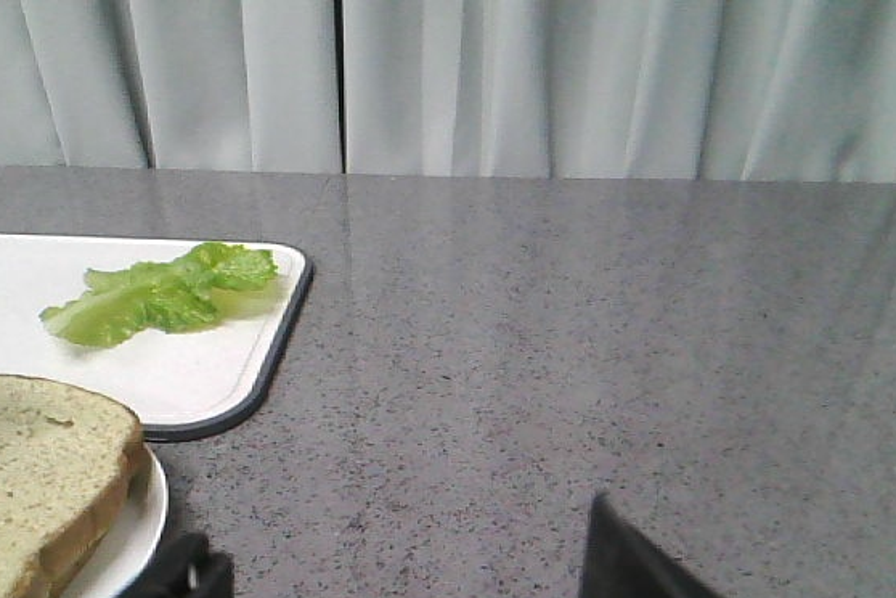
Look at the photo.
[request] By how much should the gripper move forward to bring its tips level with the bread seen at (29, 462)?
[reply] 214 millimeters.
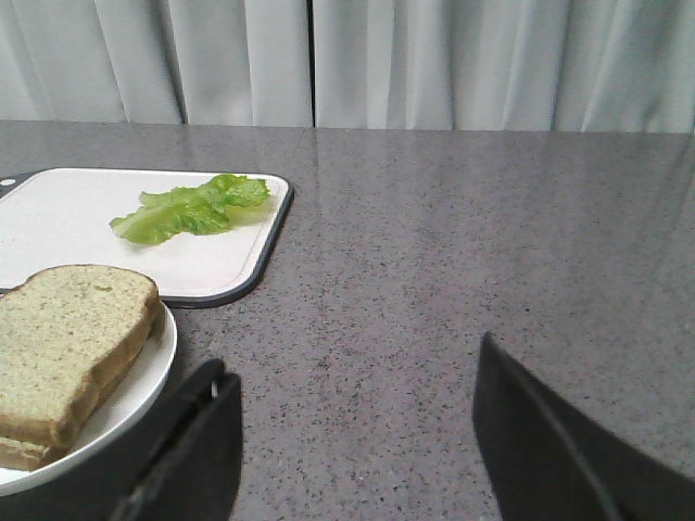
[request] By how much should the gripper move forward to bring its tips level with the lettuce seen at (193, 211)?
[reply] 400 millimeters.
